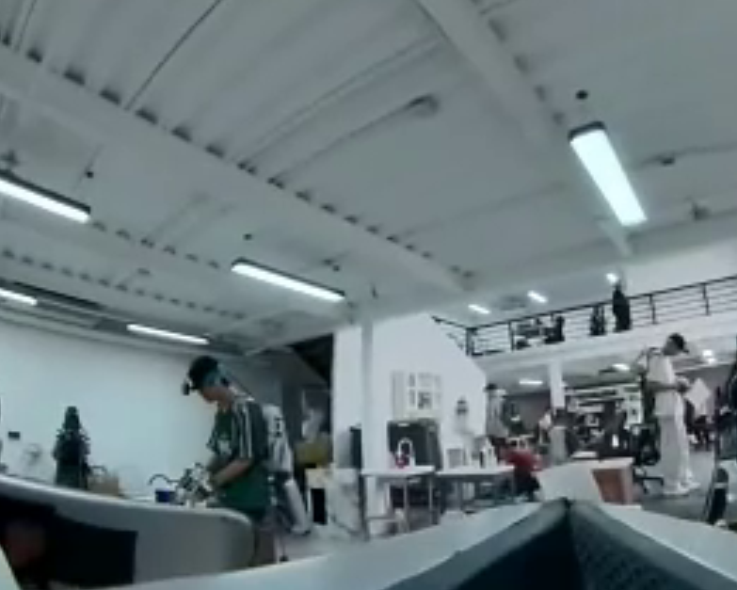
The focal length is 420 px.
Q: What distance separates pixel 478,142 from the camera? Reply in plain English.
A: The camera is separated from pixel 478,142 by 8.0 ft.
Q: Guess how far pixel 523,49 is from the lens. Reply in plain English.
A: From the viewpoint of this photo, pixel 523,49 is 5.7 ft away.
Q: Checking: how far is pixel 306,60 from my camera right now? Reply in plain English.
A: From the lens, pixel 306,60 is about 6.7 ft away.
